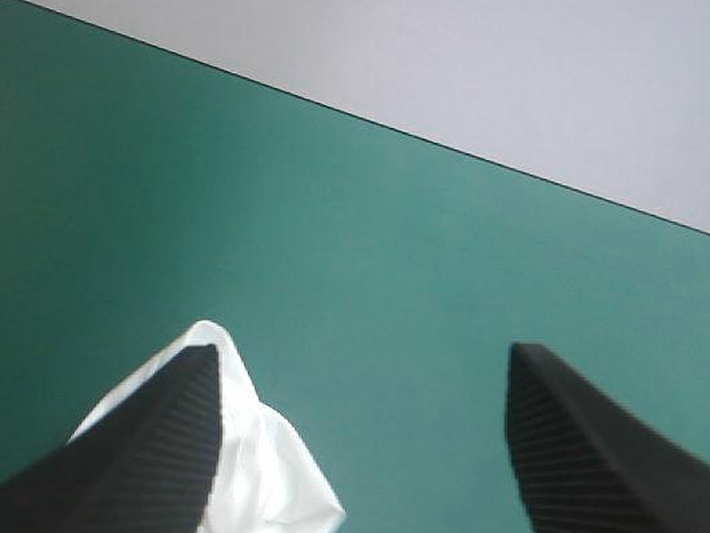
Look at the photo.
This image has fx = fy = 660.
Depth reading at the point at (241, 387)? (Unit: centimetres) Roughly is fine. Spell it out.

thirty-seven centimetres

How far does the camera sit from the T-shirt near (268, 496)? (Unit: centimetres) Roughly is fine. Spell it out.

thirty-six centimetres

Depth-wise, the point at (702, 67) or the point at (288, 525): which comes first?

the point at (288, 525)

How far from the camera would you say the point at (239, 1) is? (Unit: centimetres) Roughly is fine. Spell it out.

fifty centimetres

Please report the distance between the lens and the point at (408, 323). (Unit: centimetres) Roughly is fine. Spell it out.

forty-one centimetres

